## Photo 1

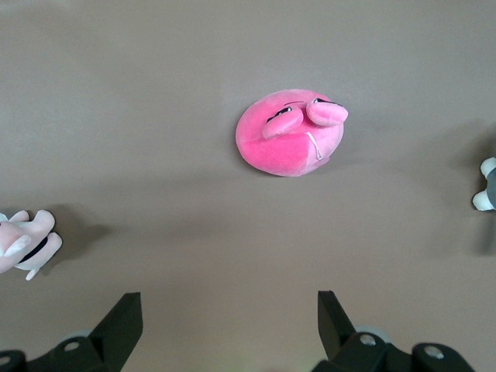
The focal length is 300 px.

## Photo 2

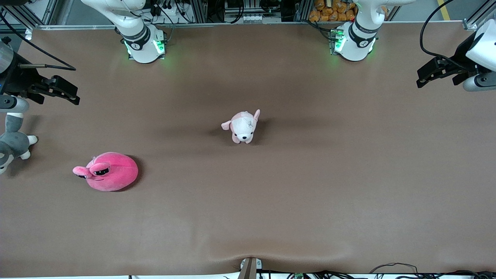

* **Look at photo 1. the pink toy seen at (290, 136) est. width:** 18 cm
